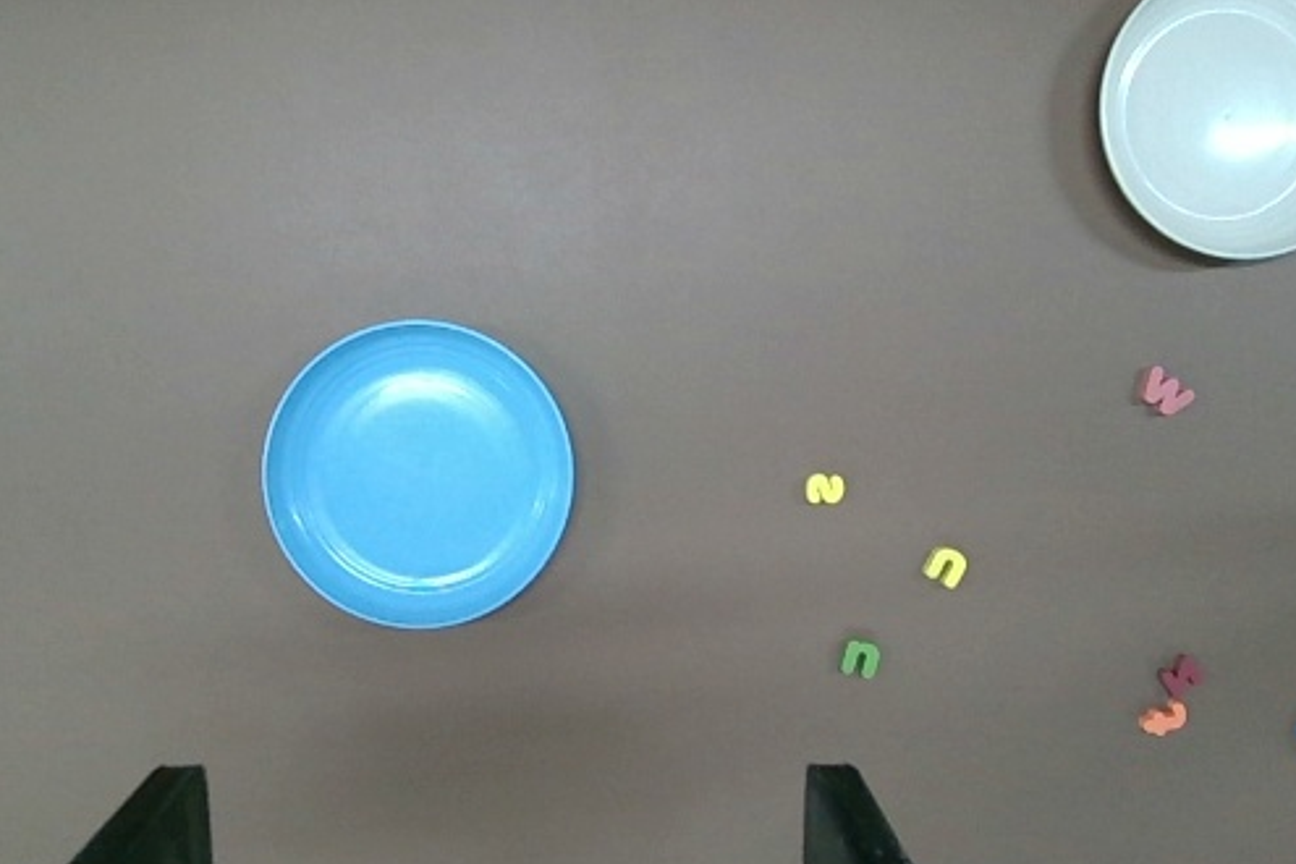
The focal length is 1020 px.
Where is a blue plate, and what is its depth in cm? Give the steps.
Position in the image: (417, 475)
Edges: (263, 475), (574, 475)
Size in the image = 574 - 263 = 311 px
Physical size ~ 19.9 cm
Depth = focal length * physical size / size in the image = 1020 * 19.9 / 311 = 65.3 cm
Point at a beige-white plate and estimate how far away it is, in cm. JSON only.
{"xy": [1247, 106], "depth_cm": 67.2}
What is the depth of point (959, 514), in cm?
68.5
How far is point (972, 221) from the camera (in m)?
0.675
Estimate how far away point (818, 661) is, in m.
0.687
